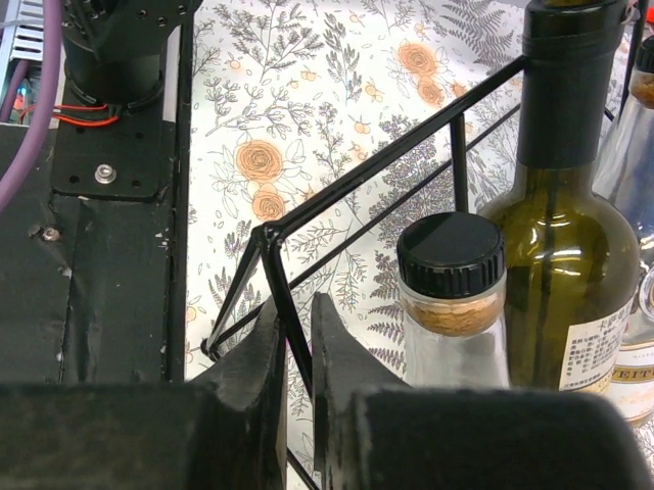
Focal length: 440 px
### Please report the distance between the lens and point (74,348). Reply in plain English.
Point (74,348) lies at roughly 263 millimeters from the camera.

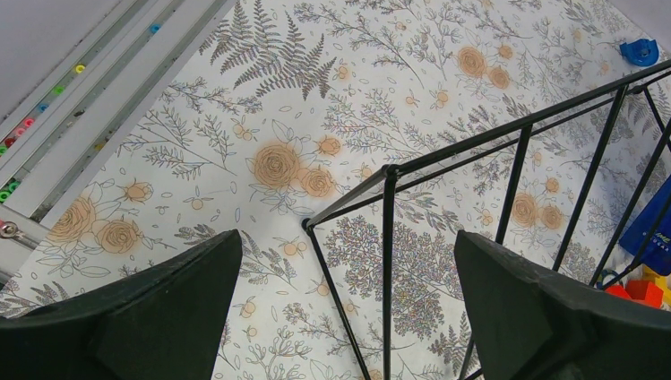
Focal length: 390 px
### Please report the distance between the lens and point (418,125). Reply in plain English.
Point (418,125) lies at roughly 412 millimeters from the camera.

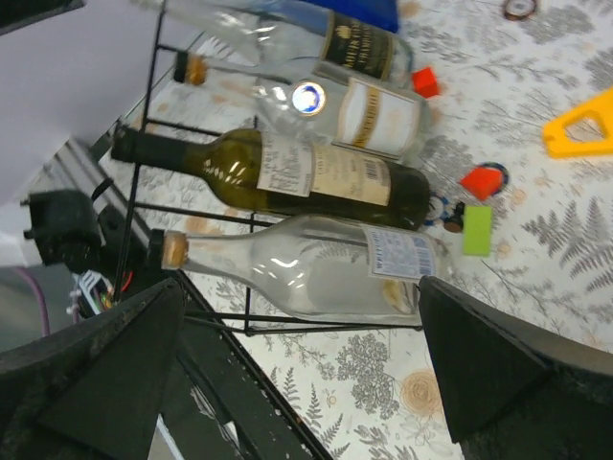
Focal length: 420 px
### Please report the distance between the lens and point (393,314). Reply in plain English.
Point (393,314) lies at roughly 365 millimeters from the camera.

